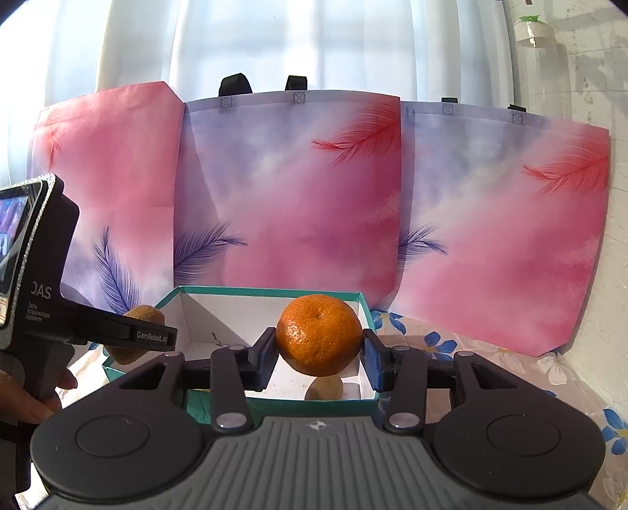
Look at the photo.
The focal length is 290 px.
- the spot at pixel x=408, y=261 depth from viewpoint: 527mm
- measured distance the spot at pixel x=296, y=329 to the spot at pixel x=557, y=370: 485mm
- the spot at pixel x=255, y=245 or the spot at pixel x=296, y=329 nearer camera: the spot at pixel x=296, y=329
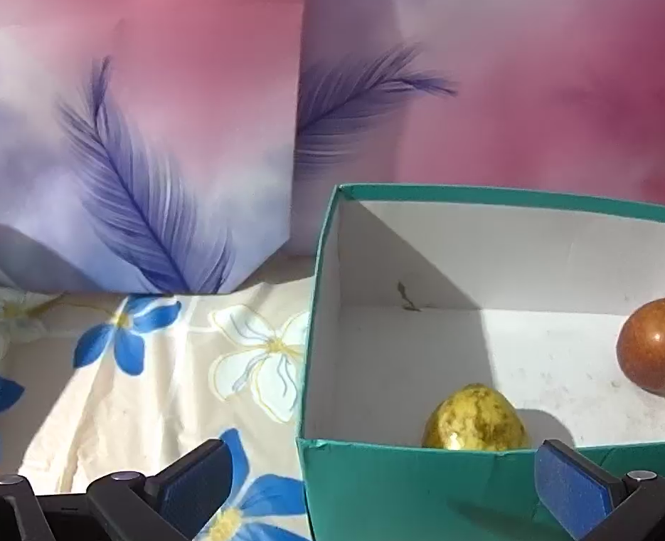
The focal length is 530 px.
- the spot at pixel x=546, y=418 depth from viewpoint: 324mm
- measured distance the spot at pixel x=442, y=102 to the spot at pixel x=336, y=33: 103mm
